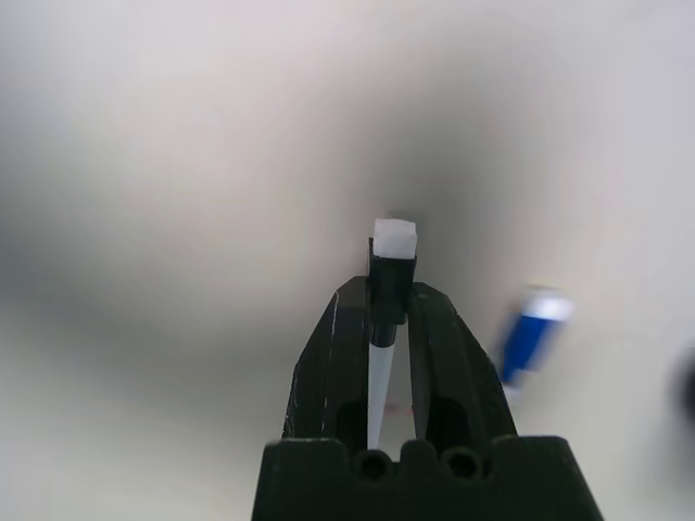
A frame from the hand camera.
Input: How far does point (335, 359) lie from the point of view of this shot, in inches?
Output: 3.6 inches
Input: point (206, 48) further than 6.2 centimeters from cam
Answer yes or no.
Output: Yes
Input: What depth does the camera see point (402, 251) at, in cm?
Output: 11.5 centimeters
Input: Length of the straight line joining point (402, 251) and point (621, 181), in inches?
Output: 3.1 inches
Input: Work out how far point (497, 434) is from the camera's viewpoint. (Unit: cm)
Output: 7.4 centimeters
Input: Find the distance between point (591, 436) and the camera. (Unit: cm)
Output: 19.5 centimeters
